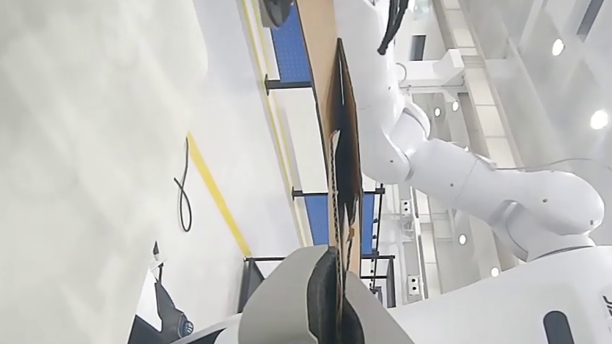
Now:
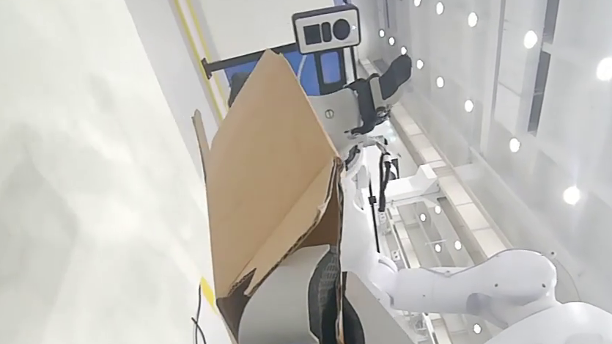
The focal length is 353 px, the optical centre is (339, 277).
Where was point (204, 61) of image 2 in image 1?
out of view
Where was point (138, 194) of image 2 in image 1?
[103, 3]
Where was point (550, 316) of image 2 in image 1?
[585, 257]
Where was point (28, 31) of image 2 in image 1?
out of view
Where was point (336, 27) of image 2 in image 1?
out of view
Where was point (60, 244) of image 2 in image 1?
out of view
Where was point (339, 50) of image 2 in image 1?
out of view
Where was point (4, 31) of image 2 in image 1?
out of view
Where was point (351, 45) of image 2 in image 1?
out of view
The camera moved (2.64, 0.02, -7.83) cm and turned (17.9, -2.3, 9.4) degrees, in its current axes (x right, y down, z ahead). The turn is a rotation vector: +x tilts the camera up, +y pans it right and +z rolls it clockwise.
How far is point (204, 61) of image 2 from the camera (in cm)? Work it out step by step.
Same point in image 1: out of view, so can't triangulate
Depth ≈ 257.6 cm
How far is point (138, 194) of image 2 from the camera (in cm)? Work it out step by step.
Same point in image 1: (103, 3)
Lens distortion: too large to triangulate
Depth ≈ 44.0 cm
